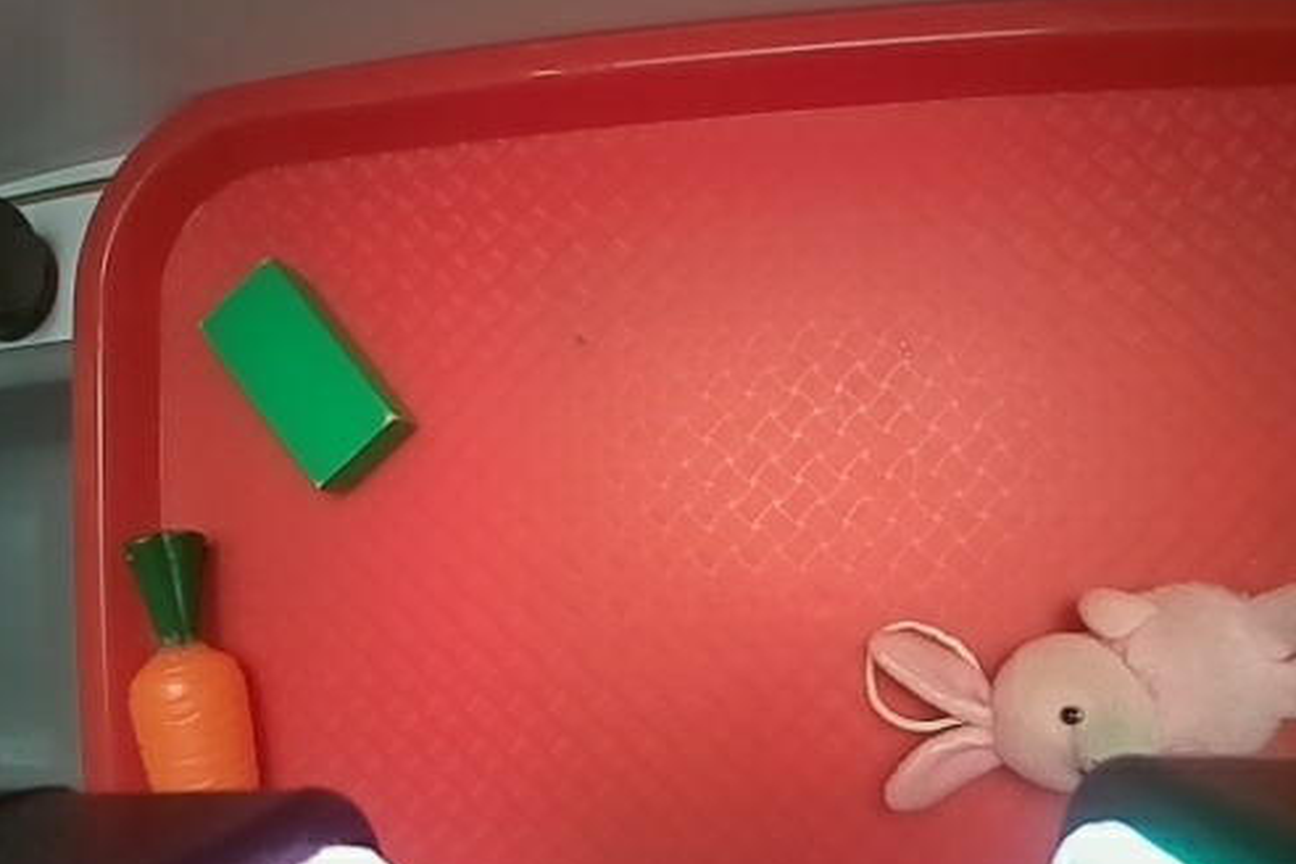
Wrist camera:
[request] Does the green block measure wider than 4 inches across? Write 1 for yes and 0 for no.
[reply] 0
